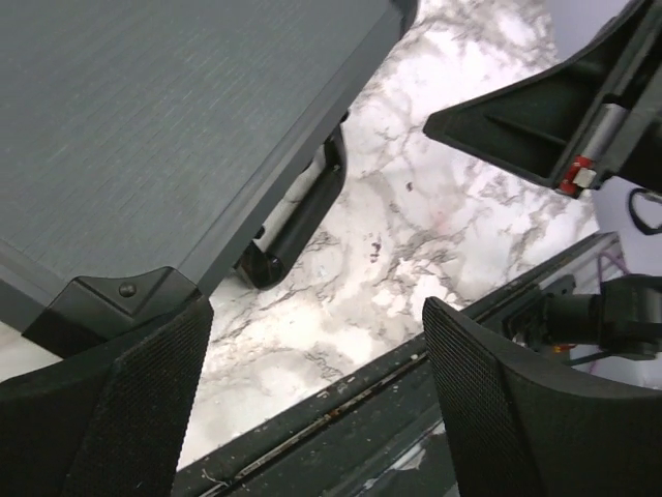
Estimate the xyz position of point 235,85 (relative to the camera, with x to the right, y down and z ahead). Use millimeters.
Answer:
(-46, -78, 188)

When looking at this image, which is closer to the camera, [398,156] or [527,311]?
[398,156]

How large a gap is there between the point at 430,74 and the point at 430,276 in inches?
8.96

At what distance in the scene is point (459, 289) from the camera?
0.436 meters

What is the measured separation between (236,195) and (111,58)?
0.231 feet

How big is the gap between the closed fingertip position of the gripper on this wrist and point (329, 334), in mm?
183

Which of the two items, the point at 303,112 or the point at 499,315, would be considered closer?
the point at 303,112

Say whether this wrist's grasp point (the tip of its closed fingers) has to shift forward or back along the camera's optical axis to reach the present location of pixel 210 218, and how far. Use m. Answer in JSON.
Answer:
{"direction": "forward", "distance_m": 0.024}

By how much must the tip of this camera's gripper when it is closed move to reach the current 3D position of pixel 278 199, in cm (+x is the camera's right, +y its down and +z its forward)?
(-2.1, -4.6, 5.5)

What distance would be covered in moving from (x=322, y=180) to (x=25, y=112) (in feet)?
0.662

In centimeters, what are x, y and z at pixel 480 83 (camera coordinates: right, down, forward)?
(18.5, -21.6, 51.1)

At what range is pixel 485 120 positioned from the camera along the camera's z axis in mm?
235

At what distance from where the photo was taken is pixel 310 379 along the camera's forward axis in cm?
31.1

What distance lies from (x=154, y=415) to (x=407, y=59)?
42.6 cm

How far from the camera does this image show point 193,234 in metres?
0.168

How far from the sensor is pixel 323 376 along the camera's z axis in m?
0.318

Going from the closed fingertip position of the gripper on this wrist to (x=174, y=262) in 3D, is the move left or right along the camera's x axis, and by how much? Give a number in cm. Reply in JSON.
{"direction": "left", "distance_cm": 5.7}

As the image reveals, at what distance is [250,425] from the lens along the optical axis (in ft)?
0.913

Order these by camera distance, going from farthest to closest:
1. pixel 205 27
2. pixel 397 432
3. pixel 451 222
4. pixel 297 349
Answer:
pixel 451 222 > pixel 397 432 > pixel 297 349 > pixel 205 27

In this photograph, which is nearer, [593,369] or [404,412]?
[404,412]

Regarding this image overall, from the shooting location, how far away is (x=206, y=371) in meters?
0.264

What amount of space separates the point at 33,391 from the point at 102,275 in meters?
0.090

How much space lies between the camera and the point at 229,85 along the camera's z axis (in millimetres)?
186

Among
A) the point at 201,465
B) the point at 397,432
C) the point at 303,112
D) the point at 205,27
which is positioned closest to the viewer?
the point at 205,27

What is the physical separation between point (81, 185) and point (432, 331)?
0.441 feet

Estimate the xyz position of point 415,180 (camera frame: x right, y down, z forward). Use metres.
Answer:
(0.082, -0.074, 0.412)

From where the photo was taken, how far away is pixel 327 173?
31.8 cm
